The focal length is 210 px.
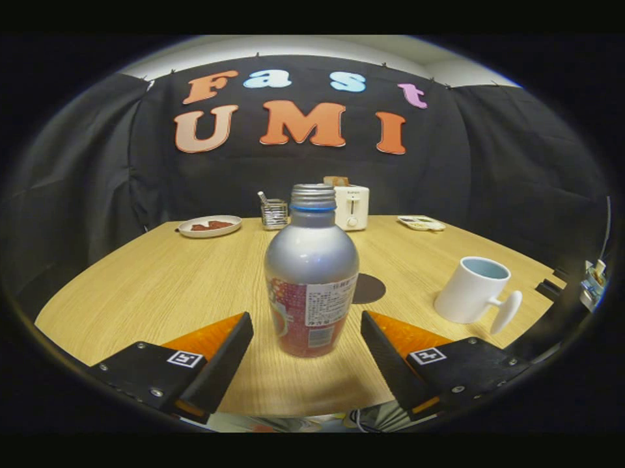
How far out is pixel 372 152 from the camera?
688 millimetres

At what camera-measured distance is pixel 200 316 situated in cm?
20.4

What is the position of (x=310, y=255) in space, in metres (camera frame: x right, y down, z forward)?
(-0.001, 0.014, 0.119)

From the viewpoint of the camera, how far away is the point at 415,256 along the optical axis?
385 mm

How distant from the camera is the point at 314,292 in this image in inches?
4.77

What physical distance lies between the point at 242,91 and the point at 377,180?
2.080ft

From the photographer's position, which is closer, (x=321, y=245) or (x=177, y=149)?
(x=321, y=245)

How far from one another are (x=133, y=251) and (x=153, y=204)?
0.429 m

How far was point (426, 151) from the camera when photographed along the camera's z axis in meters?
0.680

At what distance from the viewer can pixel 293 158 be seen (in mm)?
696

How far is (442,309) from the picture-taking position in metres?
0.202

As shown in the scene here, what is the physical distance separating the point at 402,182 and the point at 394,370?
77.3 centimetres

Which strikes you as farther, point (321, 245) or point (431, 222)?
point (431, 222)

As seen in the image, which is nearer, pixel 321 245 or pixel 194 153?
pixel 321 245

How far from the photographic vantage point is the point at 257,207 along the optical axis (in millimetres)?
751

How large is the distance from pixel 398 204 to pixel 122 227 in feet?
3.650

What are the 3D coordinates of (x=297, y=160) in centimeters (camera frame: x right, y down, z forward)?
(-5.0, -29.4, 69.8)

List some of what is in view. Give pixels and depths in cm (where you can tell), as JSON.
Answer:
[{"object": "white plate", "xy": [210, 226]}, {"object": "wooden table", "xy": [156, 286], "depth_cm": 25.3}, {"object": "white toaster", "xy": [351, 207], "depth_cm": 56.0}, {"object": "dark round coaster", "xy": [369, 287], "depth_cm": 27.4}, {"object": "small flat tray", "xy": [421, 223], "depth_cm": 61.5}, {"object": "white cup", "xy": [472, 289], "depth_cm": 15.8}]
